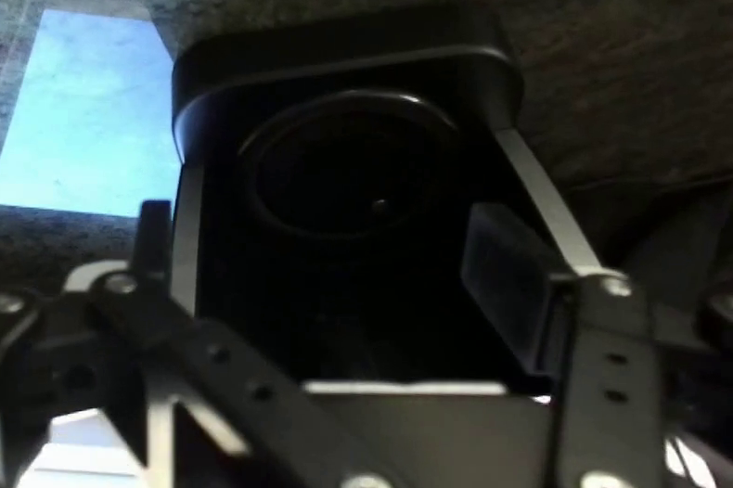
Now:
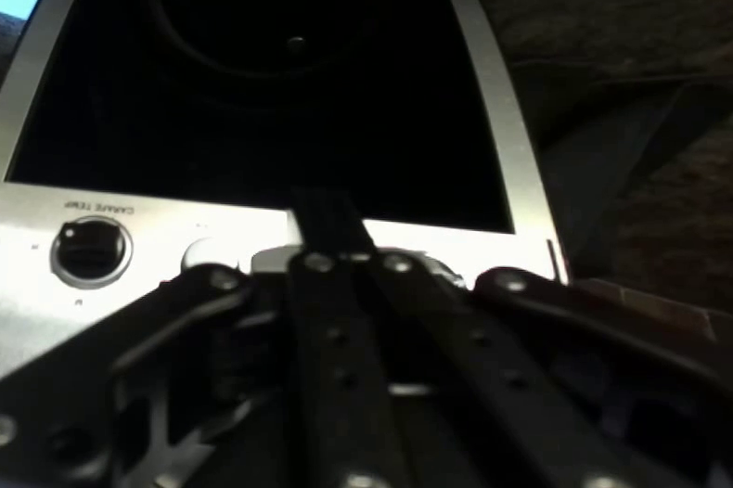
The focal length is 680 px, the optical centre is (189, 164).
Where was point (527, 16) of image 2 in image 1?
[573, 152]
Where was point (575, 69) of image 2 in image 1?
[629, 184]
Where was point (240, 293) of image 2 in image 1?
on the gripper
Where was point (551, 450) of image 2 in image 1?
on the gripper
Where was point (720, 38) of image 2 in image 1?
out of view
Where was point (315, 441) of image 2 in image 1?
on the gripper
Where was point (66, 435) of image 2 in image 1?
on the gripper
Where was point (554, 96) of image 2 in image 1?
[616, 210]
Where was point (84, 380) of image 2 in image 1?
on the gripper
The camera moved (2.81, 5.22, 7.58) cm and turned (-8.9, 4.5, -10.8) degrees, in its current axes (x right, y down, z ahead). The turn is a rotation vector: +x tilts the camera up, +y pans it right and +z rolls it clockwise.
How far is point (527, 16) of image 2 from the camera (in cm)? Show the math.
Match in image 1: (573, 152)
Lens distortion: small
With the camera's turn undone = (573, 152) rotated by (8.9, -4.5, 10.8) degrees = (513, 114)
Disparity in y = 114 - 16 = 98 px
Pixels from centre = 114 - 164 = -50 px
Depth = (focal length * move down - pixels from centre * move ahead) / disparity = (680 * 5.22 - (-50) * 7.58) / 98 = (3549.6 - (-379)) / 98 = 3928.6 / 98 = 40.1 cm
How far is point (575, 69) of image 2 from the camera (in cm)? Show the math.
Match in image 1: (629, 184)
Lens distortion: small
With the camera's turn undone = (629, 184) rotated by (8.9, -4.5, 10.8) degrees = (555, 154)
Disparity in y = 154 - 69 = 85 px
Pixels from centre = 154 - 164 = -10 px
Depth = (focal length * move down - pixels from centre * move ahead) / disparity = (680 * 5.22 - (-10) * 7.58) / 85 = (3549.6 - (-75.8)) / 85 = 3625.4 / 85 = 42.7 cm
